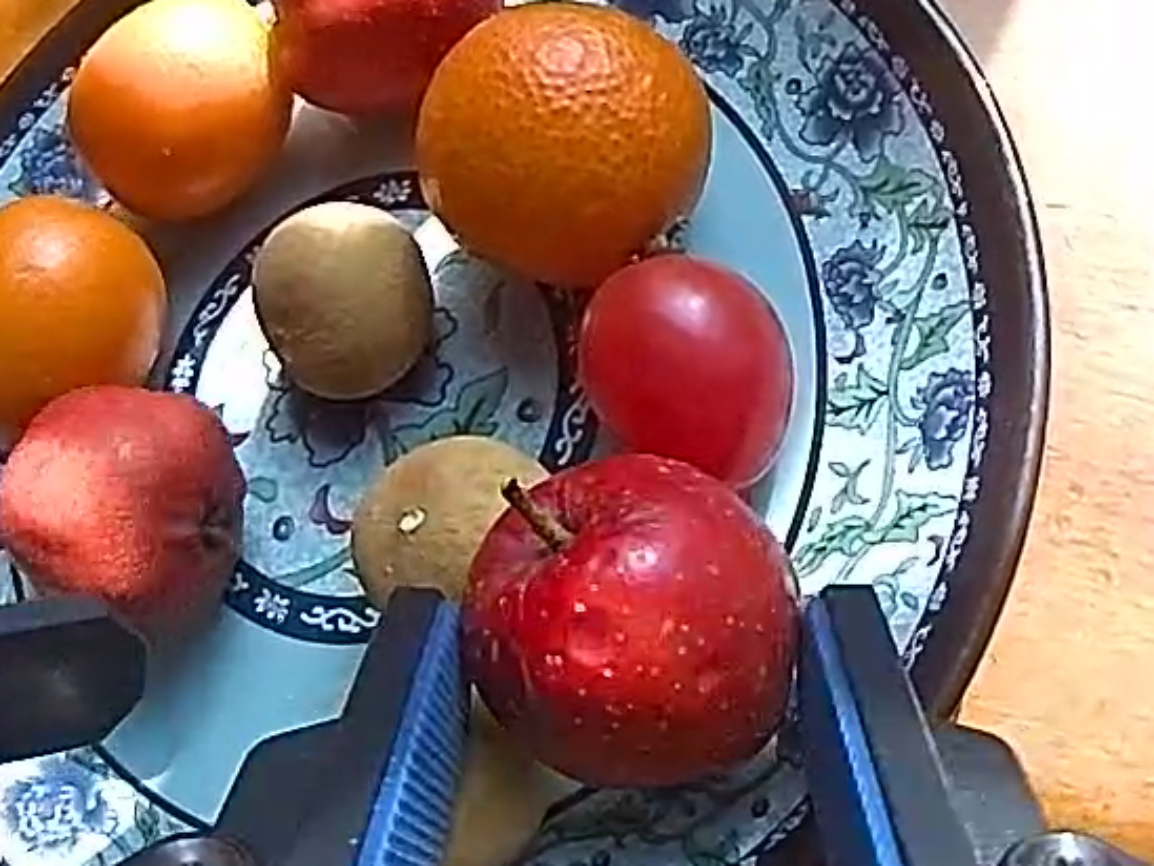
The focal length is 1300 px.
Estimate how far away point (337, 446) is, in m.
0.171
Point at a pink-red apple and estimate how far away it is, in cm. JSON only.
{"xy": [125, 499], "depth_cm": 14.5}
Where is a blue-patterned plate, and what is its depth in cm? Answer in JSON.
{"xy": [1028, 265], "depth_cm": 13.8}
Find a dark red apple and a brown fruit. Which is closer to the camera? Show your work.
Dark red apple: at (625, 625), depth: about 10.8 cm
Brown fruit: at (438, 522), depth: about 13.7 cm
Depths: 10.8 < 13.7
Closer: dark red apple
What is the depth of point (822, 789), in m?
0.102
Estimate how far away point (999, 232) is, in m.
0.143
